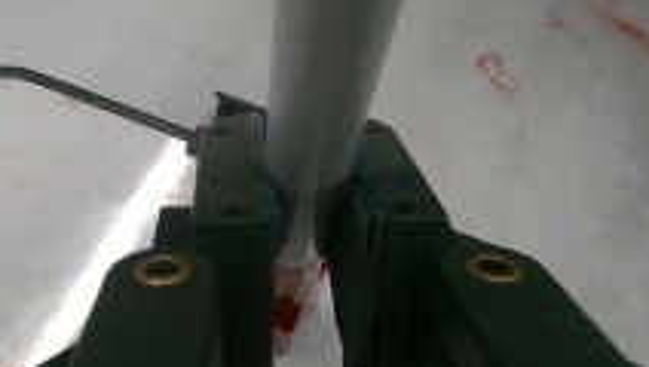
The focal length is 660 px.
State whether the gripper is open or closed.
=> The gripper is closed around an object.
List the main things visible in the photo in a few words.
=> dark gripper jaws, pale cylinder, thin dark rod, pale surface with red marks
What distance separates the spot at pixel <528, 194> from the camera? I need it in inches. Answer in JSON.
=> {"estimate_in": 7}
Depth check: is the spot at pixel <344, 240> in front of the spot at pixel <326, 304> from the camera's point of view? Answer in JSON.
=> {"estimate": true}
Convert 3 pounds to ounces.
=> 48 ounces
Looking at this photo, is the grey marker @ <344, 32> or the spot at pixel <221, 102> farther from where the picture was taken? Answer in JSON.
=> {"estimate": "spot at pixel <221, 102>"}
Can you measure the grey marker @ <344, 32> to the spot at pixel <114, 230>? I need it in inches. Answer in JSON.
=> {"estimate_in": 4}
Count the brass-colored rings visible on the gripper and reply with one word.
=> Two
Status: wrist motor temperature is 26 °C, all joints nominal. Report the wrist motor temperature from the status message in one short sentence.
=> The wrist motor temperature is 26 °C.
